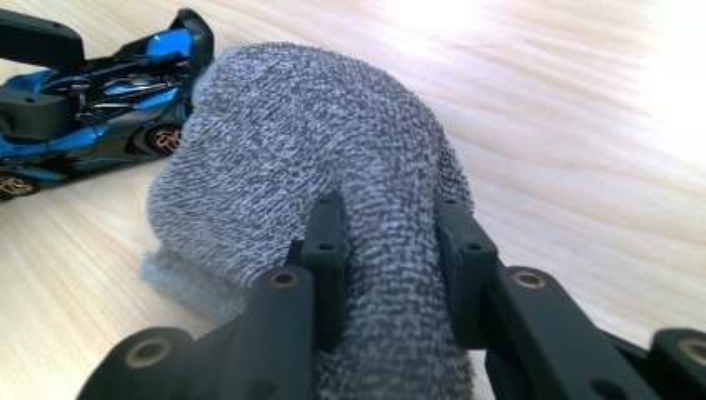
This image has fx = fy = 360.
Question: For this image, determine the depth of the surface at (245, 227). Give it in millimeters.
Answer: about 97 mm

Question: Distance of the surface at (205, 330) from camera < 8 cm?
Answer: no

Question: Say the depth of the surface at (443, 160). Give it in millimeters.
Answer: about 112 mm

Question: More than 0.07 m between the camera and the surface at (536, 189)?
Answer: yes

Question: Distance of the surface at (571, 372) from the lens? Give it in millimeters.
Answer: about 47 mm

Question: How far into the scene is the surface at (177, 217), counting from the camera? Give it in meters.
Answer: about 0.101 m

